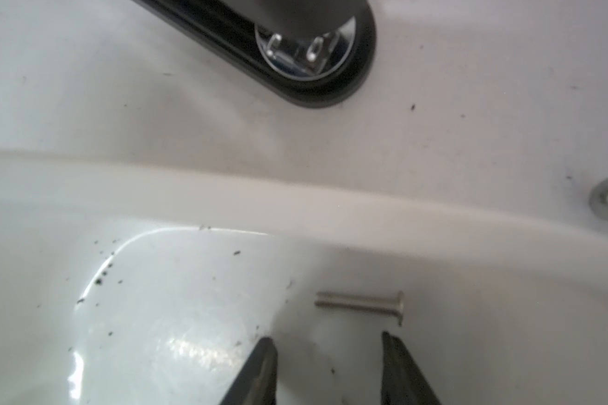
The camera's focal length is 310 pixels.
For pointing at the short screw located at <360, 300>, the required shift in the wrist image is up.
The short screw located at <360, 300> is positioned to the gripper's right.
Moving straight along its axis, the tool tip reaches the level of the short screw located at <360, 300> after 0.008 metres.
